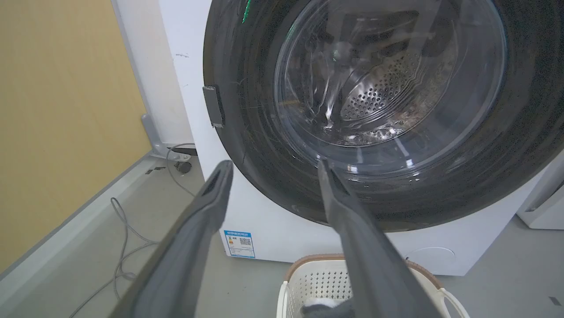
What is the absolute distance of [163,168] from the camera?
1.019 metres

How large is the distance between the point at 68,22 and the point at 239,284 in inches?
36.50

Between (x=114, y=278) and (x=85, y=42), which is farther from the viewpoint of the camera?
(x=85, y=42)

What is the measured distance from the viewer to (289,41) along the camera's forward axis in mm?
299

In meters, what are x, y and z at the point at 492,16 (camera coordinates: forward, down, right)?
(0.243, -0.170, 0.263)

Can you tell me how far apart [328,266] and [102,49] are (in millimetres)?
992

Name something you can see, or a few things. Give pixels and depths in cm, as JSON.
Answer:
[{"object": "washing machine door", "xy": [387, 111], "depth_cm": 36.5}]

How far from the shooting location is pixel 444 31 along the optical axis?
0.285m

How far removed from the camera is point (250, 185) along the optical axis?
426mm

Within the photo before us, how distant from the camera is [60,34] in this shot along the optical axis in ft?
1.975

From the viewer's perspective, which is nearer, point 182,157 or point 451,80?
point 451,80

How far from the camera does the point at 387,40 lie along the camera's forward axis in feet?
0.996

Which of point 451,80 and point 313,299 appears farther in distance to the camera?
point 313,299

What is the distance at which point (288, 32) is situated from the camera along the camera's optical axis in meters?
0.289

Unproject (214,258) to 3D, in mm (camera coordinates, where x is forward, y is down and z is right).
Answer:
(613, 299, -186)

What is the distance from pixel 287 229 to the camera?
482mm

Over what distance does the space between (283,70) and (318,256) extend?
36.3 cm

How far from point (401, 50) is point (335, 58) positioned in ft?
0.318
